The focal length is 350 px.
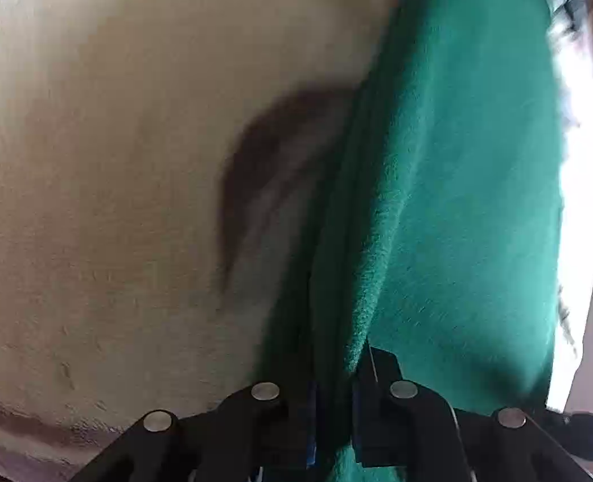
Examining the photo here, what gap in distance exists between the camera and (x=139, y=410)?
0.175 m

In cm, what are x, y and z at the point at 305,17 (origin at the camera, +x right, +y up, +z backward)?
(0.3, 15.6, -21.1)

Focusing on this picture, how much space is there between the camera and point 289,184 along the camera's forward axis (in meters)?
0.215

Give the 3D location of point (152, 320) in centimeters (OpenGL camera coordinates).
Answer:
(-8.0, -4.4, -18.0)

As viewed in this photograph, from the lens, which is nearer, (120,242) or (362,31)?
(120,242)

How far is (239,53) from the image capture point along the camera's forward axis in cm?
19.3

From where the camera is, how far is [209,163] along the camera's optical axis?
0.625 feet

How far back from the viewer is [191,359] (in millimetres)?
191

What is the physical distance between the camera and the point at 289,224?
0.216 metres

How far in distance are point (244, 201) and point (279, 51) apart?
10.1cm

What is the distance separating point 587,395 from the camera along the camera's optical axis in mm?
1007

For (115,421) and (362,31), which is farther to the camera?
(362,31)

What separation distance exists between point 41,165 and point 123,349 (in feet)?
0.354

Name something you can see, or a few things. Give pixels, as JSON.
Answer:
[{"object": "green garment", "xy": [456, 161]}]

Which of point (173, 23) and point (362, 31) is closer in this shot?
point (173, 23)

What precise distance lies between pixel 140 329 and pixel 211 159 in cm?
10.3

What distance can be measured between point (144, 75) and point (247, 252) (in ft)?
0.392

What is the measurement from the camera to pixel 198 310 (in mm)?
192
